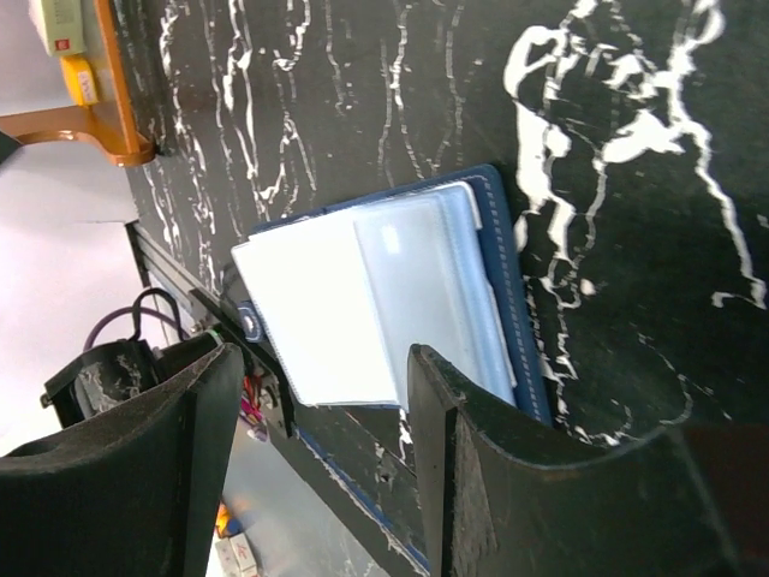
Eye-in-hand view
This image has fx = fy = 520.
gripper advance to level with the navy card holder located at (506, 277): 1.2 in.
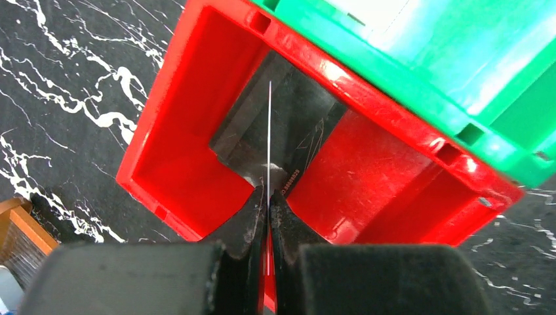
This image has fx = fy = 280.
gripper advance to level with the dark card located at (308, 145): 2.0 in.
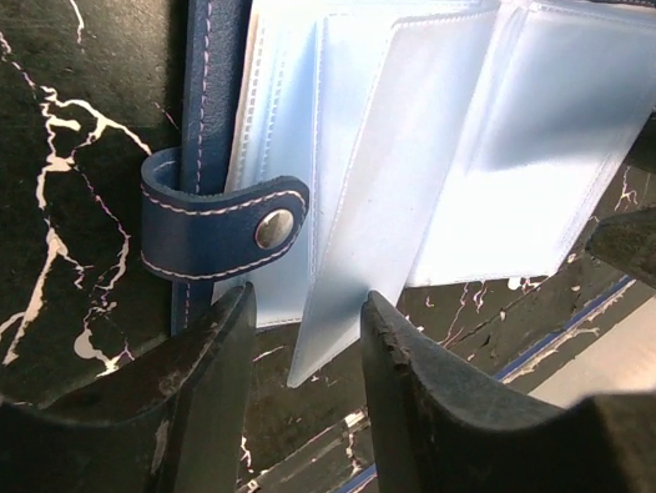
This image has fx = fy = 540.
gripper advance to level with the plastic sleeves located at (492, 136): 1.4 in.
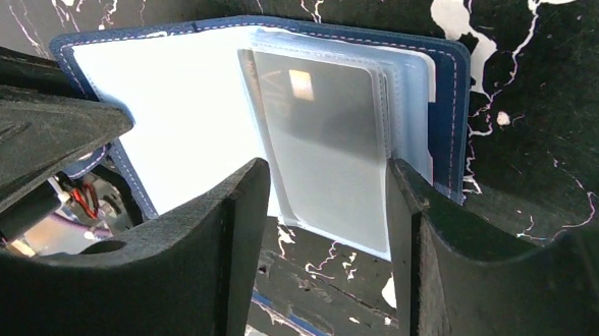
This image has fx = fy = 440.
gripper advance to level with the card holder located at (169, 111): 1.5 in.
